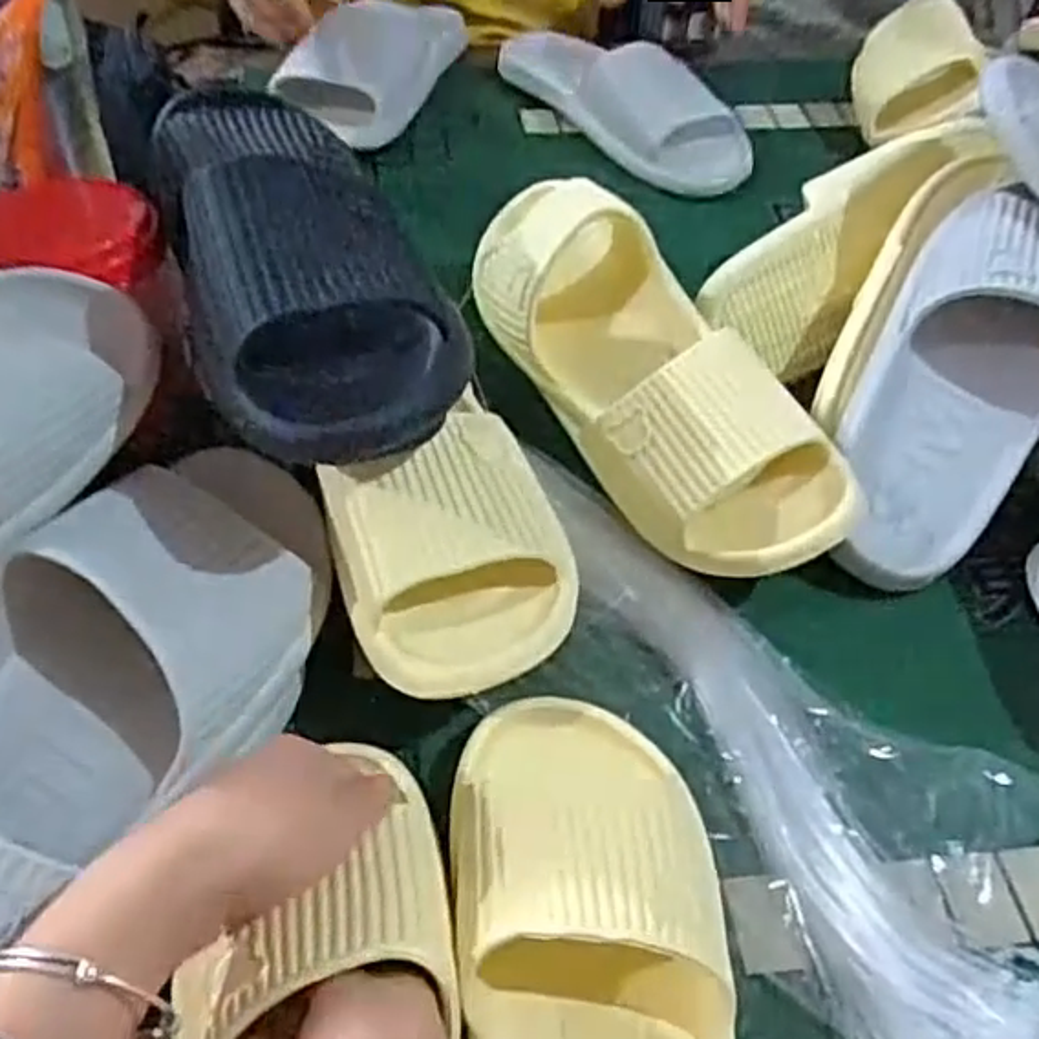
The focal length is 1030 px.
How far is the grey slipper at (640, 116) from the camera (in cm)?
84.4
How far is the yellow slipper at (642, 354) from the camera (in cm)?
56.7
